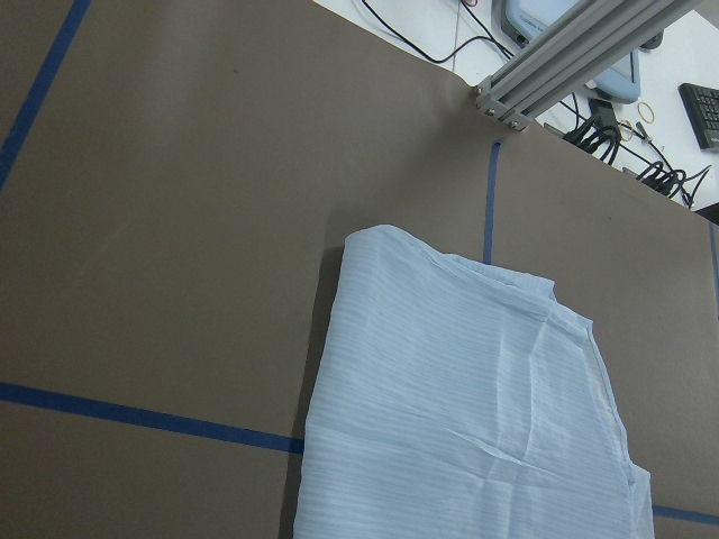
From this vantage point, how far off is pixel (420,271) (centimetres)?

roughly 47 cm

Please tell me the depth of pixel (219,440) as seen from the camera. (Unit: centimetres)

roughly 35 cm

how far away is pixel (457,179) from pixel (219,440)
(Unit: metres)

roughly 0.33 m

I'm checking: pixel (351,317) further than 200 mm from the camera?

yes

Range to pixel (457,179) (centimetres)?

roughly 53 cm

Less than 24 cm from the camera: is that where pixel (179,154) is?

no

